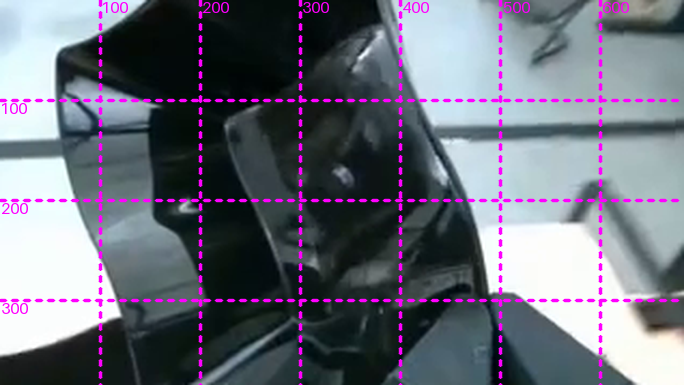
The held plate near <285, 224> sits 0.5 ft from the camera.
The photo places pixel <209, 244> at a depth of 0.5 ft.
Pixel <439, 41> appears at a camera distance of 8.5 ft.
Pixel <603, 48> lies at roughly 9.0 ft from the camera.
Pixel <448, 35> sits 8.6 ft from the camera.
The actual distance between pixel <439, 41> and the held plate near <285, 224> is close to 8.3 ft.
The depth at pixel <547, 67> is 8.4 ft.
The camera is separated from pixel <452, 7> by 9.2 ft.
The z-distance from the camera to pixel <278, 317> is 0.5 ft.
